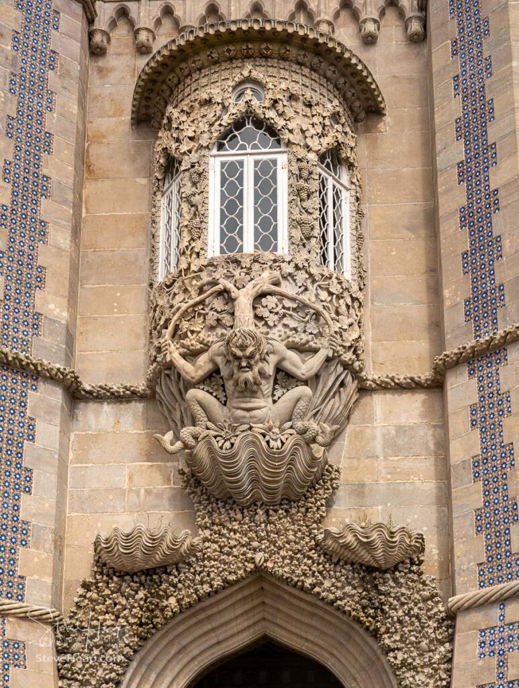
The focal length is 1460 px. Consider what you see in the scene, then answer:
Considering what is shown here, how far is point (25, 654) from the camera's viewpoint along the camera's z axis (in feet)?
43.5

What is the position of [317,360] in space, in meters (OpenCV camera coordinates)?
(0.57, 0.16, 14.18)

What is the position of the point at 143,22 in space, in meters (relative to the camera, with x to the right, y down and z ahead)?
(-1.32, -3.65, 16.53)

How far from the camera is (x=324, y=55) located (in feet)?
51.0

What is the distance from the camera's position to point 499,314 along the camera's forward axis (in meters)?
14.0

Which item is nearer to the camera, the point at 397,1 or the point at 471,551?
the point at 471,551

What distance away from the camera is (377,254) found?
15.4 meters

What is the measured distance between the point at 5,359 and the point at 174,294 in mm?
1845

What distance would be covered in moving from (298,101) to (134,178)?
6.58 feet

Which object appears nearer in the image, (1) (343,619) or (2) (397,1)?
(1) (343,619)

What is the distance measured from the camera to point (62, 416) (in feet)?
47.3

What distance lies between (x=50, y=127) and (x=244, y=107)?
82.3 inches

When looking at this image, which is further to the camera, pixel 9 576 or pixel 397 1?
pixel 397 1

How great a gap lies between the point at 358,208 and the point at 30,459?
4.40 metres

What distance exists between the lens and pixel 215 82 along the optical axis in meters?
15.5

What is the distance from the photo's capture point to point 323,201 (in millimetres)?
15172

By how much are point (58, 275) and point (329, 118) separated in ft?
10.9

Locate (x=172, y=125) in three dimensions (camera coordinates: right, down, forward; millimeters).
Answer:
(-922, -2328, 15500)

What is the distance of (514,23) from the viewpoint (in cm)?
1509

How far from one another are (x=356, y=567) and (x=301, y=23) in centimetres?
590

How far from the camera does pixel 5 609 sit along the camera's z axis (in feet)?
43.3
